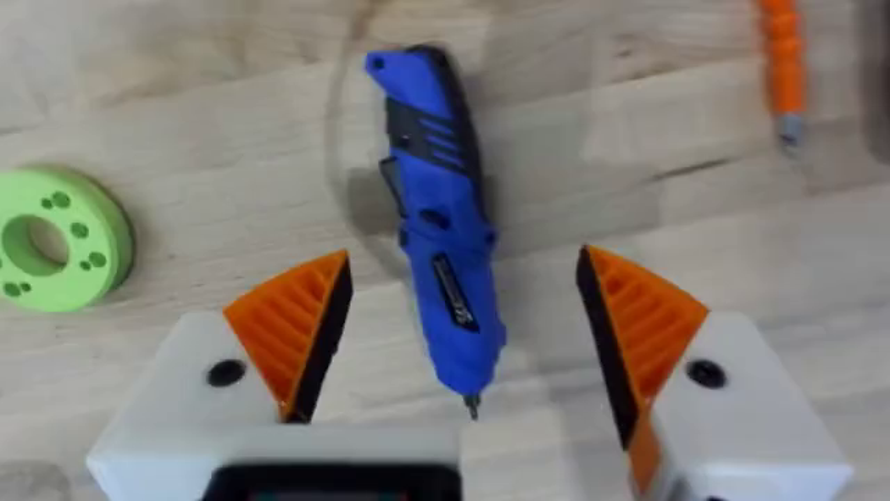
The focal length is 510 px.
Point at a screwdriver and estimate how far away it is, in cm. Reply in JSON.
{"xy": [444, 251], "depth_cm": 27.7}
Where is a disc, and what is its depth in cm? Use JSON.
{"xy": [59, 238], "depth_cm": 31.1}
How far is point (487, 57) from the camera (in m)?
0.290
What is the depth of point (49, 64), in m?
0.285
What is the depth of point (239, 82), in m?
0.291
